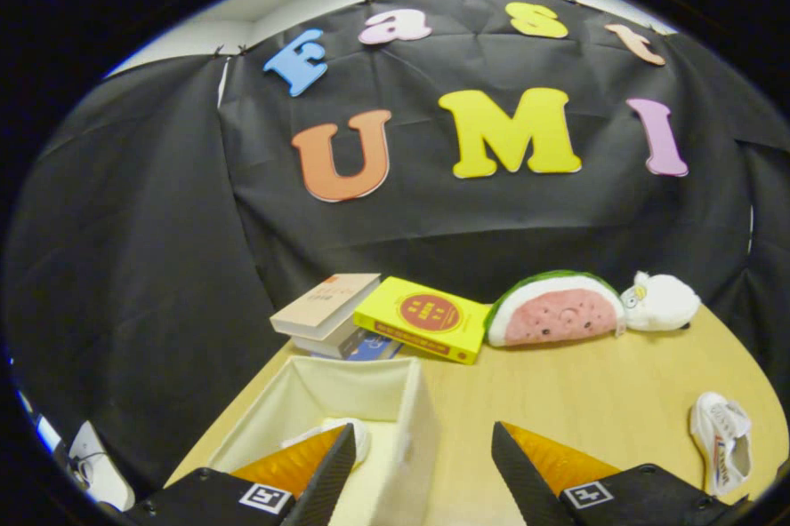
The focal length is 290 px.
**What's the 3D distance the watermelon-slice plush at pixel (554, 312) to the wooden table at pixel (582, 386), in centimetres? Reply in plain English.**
The 3D distance between the watermelon-slice plush at pixel (554, 312) and the wooden table at pixel (582, 386) comes to 16.9 centimeters.

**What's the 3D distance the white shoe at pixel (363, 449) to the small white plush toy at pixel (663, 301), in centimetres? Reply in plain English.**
The 3D distance between the white shoe at pixel (363, 449) and the small white plush toy at pixel (663, 301) comes to 65.0 centimeters.

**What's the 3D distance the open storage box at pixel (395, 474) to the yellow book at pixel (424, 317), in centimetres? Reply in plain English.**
The 3D distance between the open storage box at pixel (395, 474) and the yellow book at pixel (424, 317) comes to 39.6 centimeters.

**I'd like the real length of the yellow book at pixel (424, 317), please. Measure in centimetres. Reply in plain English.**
Along its longest axis, the yellow book at pixel (424, 317) measures 26.0 centimeters.

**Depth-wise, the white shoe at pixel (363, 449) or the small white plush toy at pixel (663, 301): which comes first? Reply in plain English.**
Measured from the camera, the closer of the white shoe at pixel (363, 449) and the small white plush toy at pixel (663, 301) is the white shoe.

